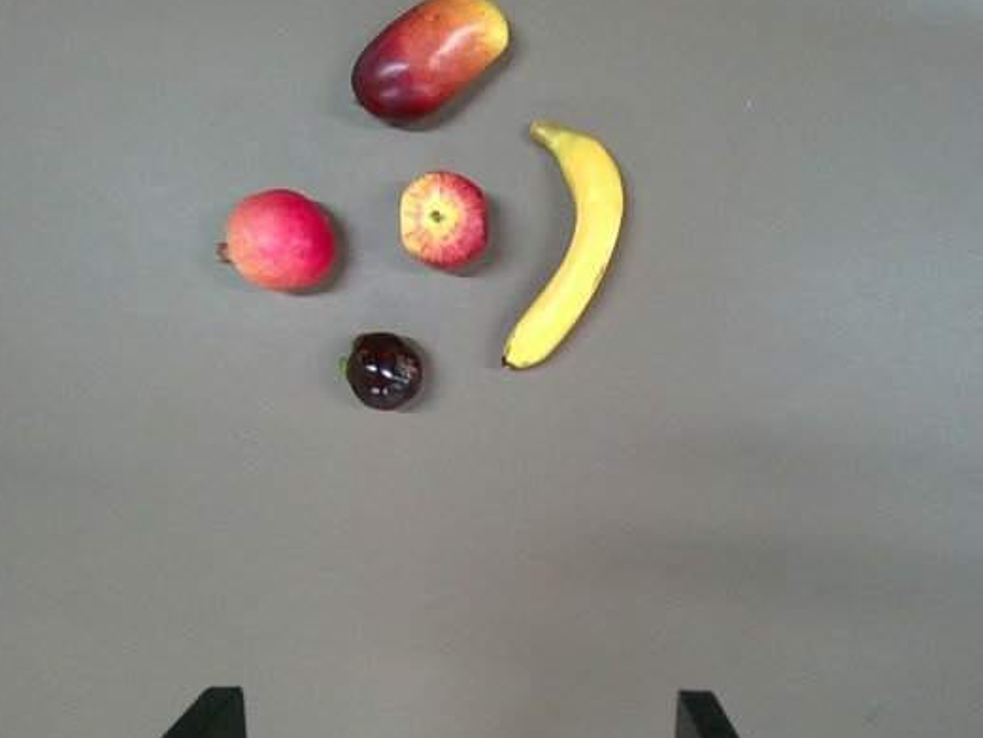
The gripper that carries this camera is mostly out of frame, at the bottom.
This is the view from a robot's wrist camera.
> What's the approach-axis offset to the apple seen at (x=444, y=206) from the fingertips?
38.3 cm
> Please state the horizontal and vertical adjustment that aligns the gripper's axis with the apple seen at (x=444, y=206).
3.5 cm to the left, 20.6 cm up
